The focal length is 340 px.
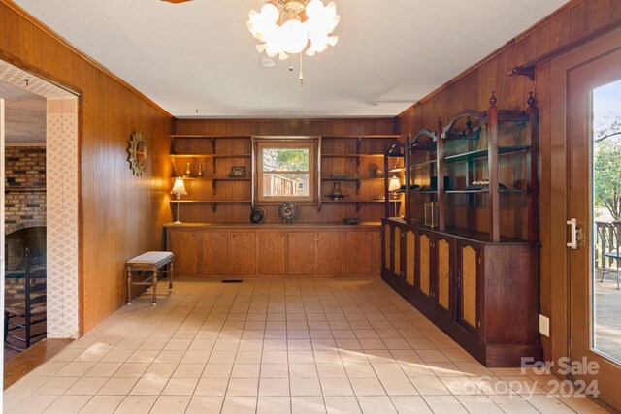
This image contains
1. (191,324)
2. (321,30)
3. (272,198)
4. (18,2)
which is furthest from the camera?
(272,198)

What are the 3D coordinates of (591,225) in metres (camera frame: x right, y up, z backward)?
(1.87, -0.12, -2.24)

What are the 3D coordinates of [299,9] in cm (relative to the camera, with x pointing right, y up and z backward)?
(-7, 117, -199)

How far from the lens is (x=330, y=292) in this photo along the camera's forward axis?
4727 millimetres

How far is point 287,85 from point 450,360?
133 inches

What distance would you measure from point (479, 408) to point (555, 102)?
220 cm

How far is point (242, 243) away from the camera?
546 cm

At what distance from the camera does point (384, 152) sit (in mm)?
5344

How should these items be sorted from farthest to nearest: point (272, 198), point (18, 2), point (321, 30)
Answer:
point (272, 198) → point (18, 2) → point (321, 30)

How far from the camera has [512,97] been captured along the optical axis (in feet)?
9.75

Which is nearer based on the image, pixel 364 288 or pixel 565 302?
pixel 565 302

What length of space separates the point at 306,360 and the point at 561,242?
2113 mm

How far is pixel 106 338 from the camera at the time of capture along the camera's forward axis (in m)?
3.17

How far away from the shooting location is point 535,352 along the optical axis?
264 centimetres

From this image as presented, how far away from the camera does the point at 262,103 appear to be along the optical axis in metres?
4.89

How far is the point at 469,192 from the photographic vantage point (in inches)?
120

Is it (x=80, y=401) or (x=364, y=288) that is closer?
(x=80, y=401)

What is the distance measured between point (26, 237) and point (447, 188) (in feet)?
26.0

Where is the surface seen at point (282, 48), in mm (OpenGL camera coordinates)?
(-168, 962, -2053)

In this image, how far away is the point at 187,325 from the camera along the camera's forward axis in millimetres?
3506

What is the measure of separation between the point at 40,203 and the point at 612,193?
28.0ft

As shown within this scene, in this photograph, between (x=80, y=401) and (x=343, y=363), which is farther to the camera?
(x=343, y=363)

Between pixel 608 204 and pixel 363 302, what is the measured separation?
107 inches
